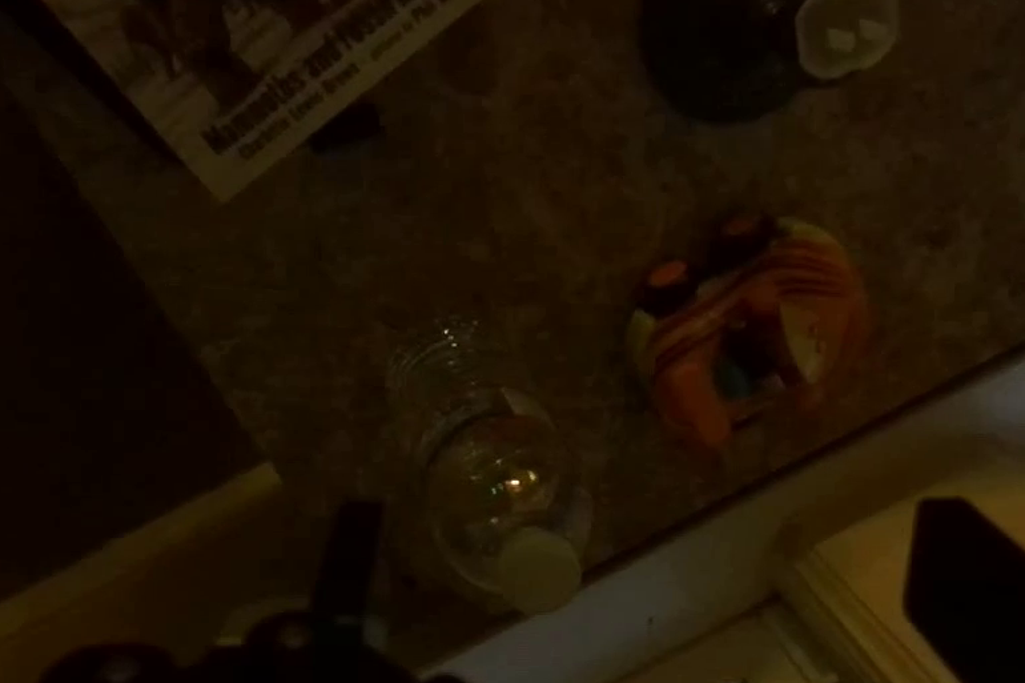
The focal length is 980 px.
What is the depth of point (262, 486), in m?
1.061
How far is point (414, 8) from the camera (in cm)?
37.0
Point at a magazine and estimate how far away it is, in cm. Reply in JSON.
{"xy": [242, 17], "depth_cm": 36.0}
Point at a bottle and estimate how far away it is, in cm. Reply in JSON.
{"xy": [502, 507], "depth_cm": 35.0}
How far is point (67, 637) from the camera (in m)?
0.994
